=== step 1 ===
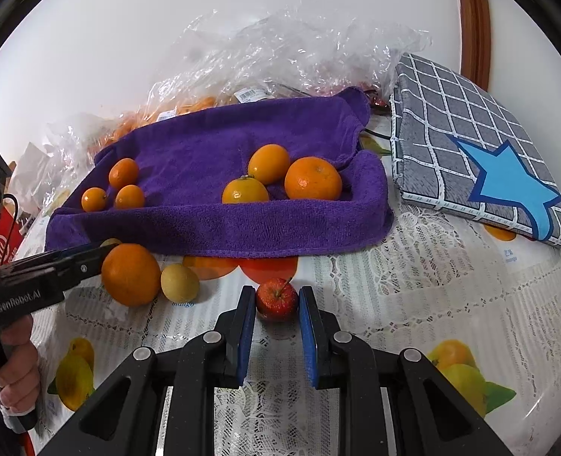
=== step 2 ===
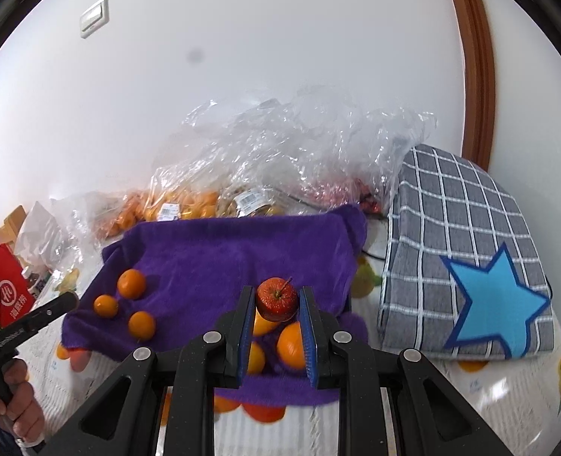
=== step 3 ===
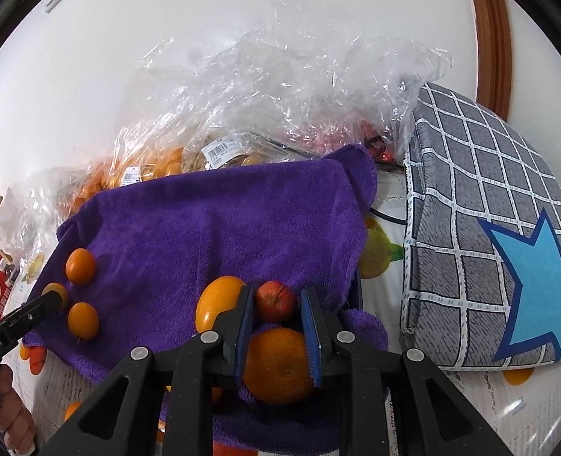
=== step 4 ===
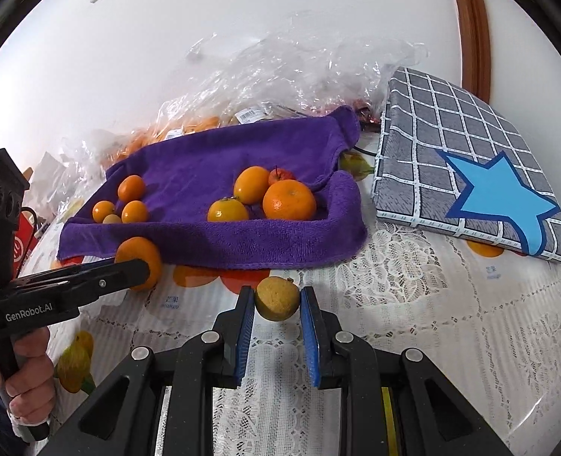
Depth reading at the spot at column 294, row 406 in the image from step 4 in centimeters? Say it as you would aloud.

Nine centimetres.

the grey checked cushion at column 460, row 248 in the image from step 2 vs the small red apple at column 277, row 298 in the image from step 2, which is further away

The grey checked cushion.

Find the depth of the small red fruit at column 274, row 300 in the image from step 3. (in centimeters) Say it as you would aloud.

Eleven centimetres.

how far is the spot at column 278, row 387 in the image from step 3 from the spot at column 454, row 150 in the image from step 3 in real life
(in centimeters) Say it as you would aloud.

Twenty-four centimetres.

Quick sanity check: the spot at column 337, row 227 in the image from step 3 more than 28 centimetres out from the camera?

No.

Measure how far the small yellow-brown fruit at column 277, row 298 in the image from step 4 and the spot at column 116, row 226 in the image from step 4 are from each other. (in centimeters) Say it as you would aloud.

Seventeen centimetres.

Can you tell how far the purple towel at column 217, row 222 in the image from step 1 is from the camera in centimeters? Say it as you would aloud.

Fourteen centimetres.

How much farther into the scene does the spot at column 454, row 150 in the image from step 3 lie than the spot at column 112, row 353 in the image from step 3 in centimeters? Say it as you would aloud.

Four centimetres.

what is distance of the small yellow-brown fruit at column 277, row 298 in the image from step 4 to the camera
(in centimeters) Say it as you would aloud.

Eleven centimetres.

